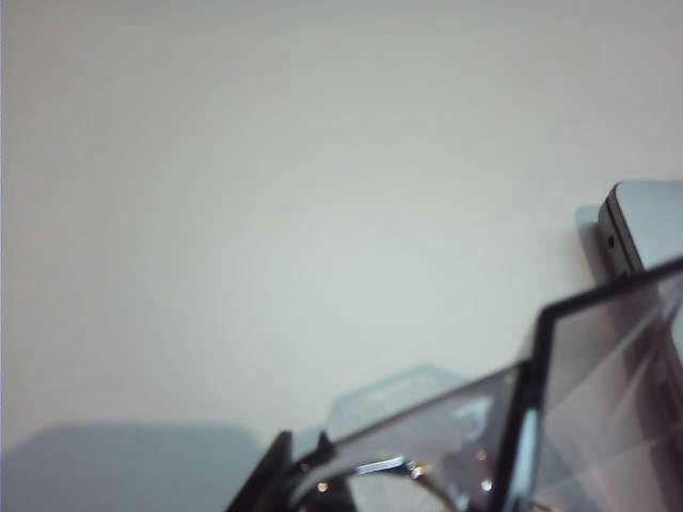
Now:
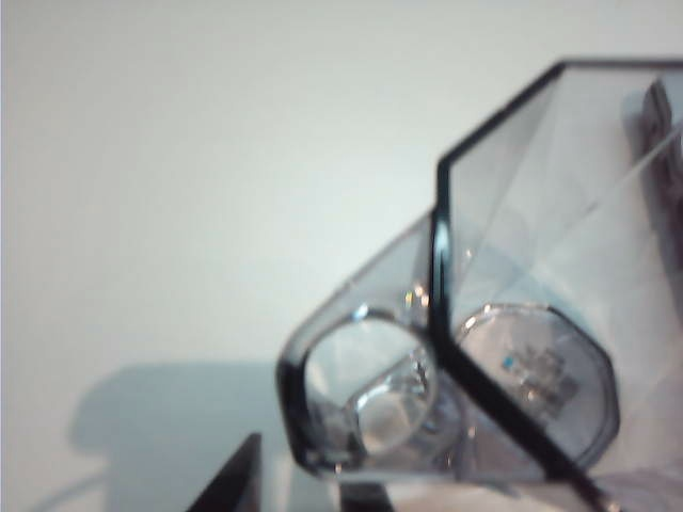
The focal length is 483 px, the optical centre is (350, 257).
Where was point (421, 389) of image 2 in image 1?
out of view
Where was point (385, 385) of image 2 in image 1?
out of view
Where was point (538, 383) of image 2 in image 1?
out of view
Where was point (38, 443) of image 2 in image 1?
out of view
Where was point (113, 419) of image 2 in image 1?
out of view
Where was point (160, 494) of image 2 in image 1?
out of view
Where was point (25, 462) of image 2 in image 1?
out of view
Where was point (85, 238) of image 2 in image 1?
out of view
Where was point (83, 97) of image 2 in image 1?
[15, 167]
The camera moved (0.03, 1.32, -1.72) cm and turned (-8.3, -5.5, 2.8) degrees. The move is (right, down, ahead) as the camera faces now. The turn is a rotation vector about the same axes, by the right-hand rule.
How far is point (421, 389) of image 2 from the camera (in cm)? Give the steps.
Same point in image 1: out of view, so can't triangulate
Estimated depth ≈ 16.7 cm
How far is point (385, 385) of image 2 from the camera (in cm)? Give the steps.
Same point in image 1: out of view, so can't triangulate
Estimated depth ≈ 16.8 cm
